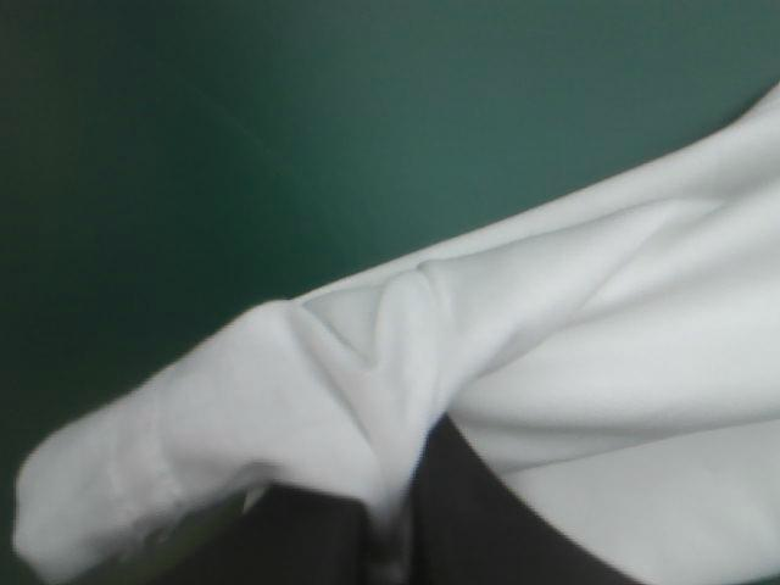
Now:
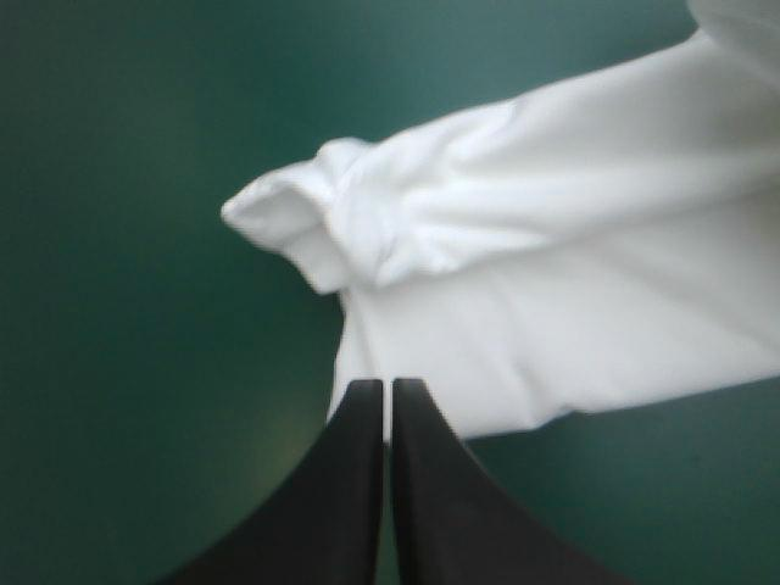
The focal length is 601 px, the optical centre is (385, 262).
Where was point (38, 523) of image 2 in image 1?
out of view
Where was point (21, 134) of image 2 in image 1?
out of view
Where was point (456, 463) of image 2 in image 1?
on the gripper
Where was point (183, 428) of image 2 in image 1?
out of view
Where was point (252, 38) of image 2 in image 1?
out of view
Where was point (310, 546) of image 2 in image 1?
on the gripper
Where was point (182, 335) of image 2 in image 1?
out of view
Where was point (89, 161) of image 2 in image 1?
out of view
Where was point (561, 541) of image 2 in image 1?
on the gripper
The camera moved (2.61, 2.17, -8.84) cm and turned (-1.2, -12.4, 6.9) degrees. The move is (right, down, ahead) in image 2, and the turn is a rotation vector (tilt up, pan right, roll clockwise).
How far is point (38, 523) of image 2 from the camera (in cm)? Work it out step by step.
In image 1: out of view, so can't triangulate
Depth by eye ≈ 33.9 cm
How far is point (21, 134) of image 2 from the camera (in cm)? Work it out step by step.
In image 1: out of view, so can't triangulate
Depth by eye ≈ 34.9 cm
